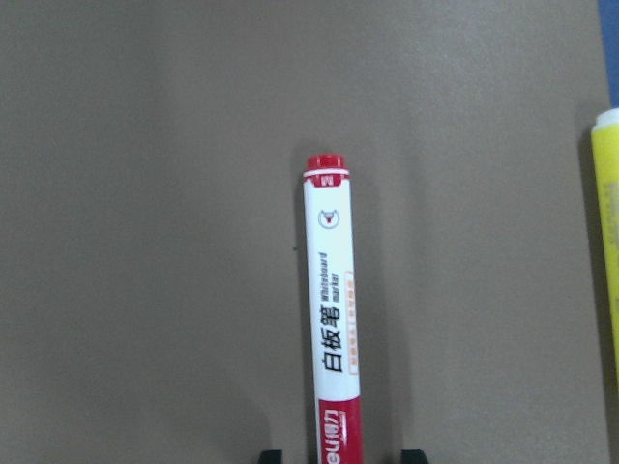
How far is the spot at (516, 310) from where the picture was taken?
approx. 0.158 metres
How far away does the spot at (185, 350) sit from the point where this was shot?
approx. 0.158 metres
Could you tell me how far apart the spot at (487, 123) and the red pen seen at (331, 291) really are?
approx. 0.083 metres
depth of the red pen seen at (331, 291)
approx. 0.144 metres
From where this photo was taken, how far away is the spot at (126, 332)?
approx. 0.158 metres
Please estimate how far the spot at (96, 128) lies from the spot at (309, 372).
approx. 0.115 metres
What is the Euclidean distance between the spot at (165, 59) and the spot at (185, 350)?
approx. 0.104 metres
